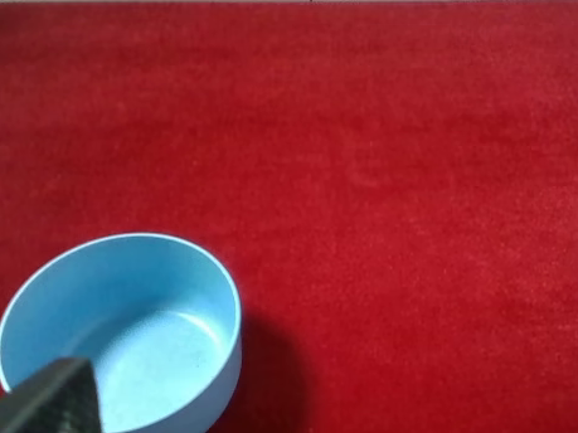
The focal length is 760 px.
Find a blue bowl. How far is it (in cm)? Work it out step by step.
Position in the image: (120, 339)
Edges: (38, 270), (224, 408)
Size in pixels = √((224 − 38)² + (408 − 270)²) = 232 px
True size ≈ 11.8 cm
Depth = focal length × true size / size in pixels = 760 × 11.8 / 232 = 38.7 cm
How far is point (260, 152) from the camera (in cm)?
53.3
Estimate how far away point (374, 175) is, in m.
0.52
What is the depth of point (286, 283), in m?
0.46
